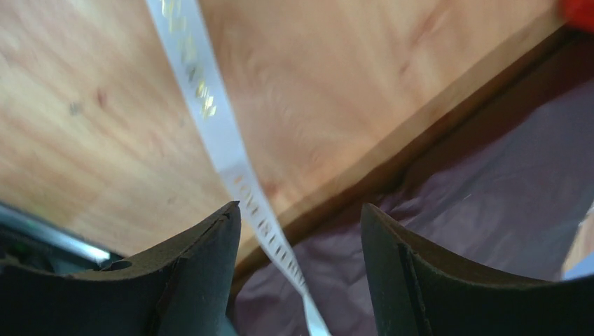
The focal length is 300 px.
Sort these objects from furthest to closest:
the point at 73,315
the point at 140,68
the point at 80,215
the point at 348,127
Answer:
1. the point at 348,127
2. the point at 80,215
3. the point at 140,68
4. the point at 73,315

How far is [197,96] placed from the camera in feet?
0.620

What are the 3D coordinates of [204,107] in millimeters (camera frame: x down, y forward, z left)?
(-41, 194, 63)

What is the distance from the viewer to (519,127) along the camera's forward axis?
23.3 centimetres

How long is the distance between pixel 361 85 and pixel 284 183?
3.93 inches

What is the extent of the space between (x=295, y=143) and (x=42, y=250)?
0.608ft

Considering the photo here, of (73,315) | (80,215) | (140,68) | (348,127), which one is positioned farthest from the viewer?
(348,127)

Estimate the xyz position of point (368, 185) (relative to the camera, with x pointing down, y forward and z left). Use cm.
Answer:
(1.4, 29.2, -6.3)

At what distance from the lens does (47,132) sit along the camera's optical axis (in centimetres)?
16.8

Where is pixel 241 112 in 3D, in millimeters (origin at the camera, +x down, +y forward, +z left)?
(-40, 206, 42)

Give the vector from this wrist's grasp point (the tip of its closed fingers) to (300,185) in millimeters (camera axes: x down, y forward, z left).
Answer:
(-5, 111, 0)

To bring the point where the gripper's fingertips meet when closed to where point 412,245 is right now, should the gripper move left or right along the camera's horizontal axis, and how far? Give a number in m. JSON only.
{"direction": "right", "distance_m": 0.035}

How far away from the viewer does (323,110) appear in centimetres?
23.0

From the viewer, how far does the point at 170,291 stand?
6.7 cm

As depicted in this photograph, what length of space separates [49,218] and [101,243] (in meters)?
0.038

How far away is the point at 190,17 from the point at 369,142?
0.166 meters

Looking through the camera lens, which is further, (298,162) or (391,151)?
(391,151)

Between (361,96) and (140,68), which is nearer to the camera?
(140,68)

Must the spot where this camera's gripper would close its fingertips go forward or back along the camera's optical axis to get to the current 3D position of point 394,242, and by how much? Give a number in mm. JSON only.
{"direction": "back", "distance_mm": 54}

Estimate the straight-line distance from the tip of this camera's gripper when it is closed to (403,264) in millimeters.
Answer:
70

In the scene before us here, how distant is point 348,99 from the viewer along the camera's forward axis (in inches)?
9.17

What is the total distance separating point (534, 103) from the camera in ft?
0.777

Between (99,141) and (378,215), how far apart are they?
168mm

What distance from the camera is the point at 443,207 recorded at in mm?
256

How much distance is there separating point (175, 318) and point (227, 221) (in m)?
0.050

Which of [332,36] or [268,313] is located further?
[268,313]

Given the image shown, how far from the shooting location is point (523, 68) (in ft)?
0.938
